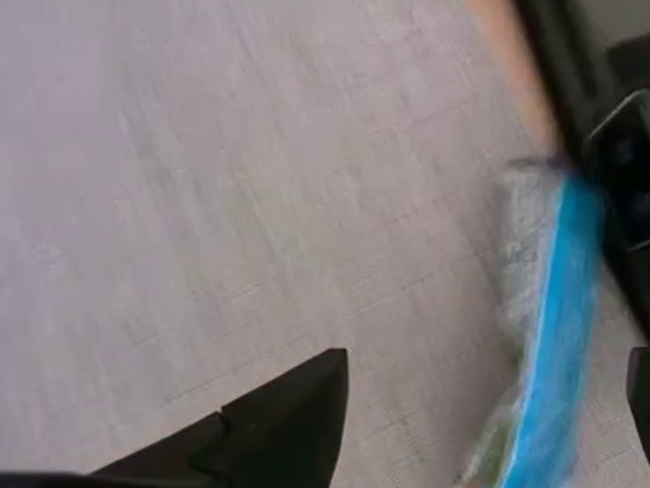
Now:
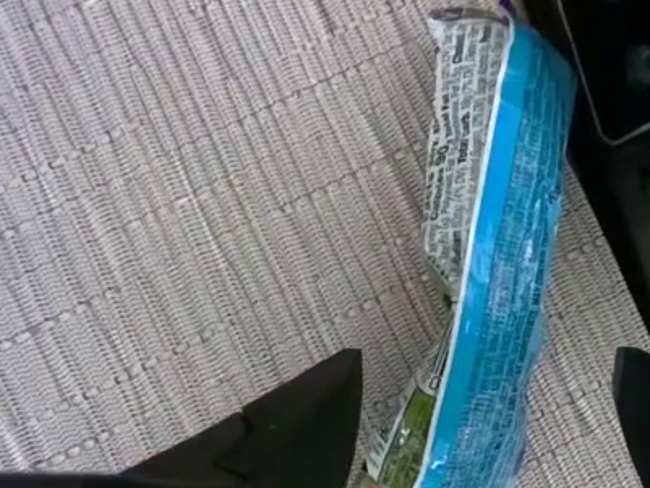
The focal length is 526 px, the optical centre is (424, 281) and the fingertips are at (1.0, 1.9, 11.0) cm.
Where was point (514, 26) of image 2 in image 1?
[563, 175]
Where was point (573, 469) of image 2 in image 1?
[610, 479]
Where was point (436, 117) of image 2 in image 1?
[513, 231]
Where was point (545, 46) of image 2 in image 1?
[583, 188]
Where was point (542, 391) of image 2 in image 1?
[587, 420]
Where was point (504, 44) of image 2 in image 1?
[558, 187]
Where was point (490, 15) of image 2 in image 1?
[548, 163]
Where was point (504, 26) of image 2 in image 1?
[557, 175]
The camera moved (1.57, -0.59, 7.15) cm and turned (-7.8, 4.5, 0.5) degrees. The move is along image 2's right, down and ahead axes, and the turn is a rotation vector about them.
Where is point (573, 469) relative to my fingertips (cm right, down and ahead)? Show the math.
Match in image 1: (610, 479)
Lens distortion: small
Without the rotation = (610, 479) rotated by (7.8, -4.5, -0.5) degrees = (560, 396)
Parallax in y = 396 - 469 = -73 px
Pixels from centre = 396 - 281 = 115 px
Depth = (focal length · move down - pixels from centre · move ahead) / parallax = (526 · (-0.59) - 115 · 7.15) / (-73) = (-310.34 - 822.25) / (-73) = -1132.59 / (-73) = 15.5 cm
Right of the camera = (x - centre x) · depth / focal length = (573 - 424) · 15.5 / 526 = 4.4 cm
Down from the camera = (y - centre y) · depth / focal length = (469 - 281) · 15.5 / 526 = 5.5 cm
From the fingertips = (right, down, depth) - fingertips = (4.4, 5.5, 15.5) - (1.0, 1.9, 11.0) = (3.4, 3.6, 4.5) cm
If I closed now, would that point be between the fingertips? no
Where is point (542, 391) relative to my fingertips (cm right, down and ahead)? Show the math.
Match in image 1: (587, 420)
Lens distortion: small
Without the rotation = (587, 420) rotated by (7.8, -4.5, -0.5) degrees = (540, 342)
Parallax in y = 342 - 391 = -49 px
Pixels from centre = 342 - 281 = 61 px
Depth = (focal length · move down - pixels from centre · move ahead) / parallax = (526 · (-0.59) - 61 · 7.15) / (-49) = (-310.34 - 436.15) / (-49) = -746.49 / (-49) = 15.2 cm
Right of the camera = (x - centre x) · depth / focal length = (542 - 424) · 15.2 / 526 = 3.4 cm
Down from the camera = (y - centre y) · depth / focal length = (391 - 281) · 15.2 / 526 = 3.2 cm
From the fingertips = (right, down, depth) - fingertips = (3.4, 3.2, 15.2) - (1.0, 1.9, 11.0) = (2.4, 1.3, 4.2) cm
If I closed now, would that point be between the fingertips? no
